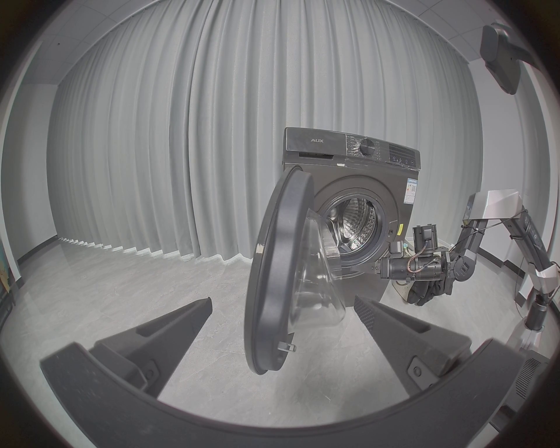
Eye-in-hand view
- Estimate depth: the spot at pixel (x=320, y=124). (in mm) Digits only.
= 924
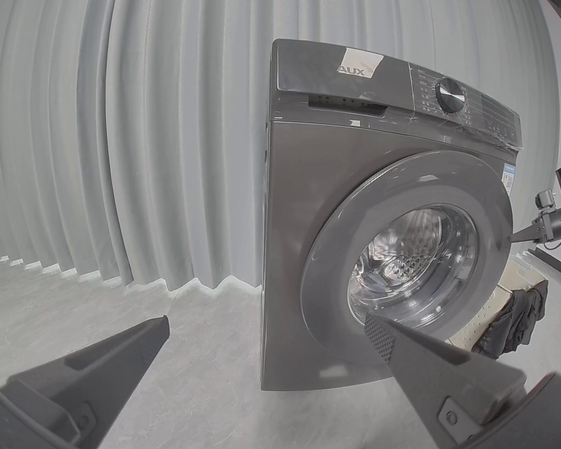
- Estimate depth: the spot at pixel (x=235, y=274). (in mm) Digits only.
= 984
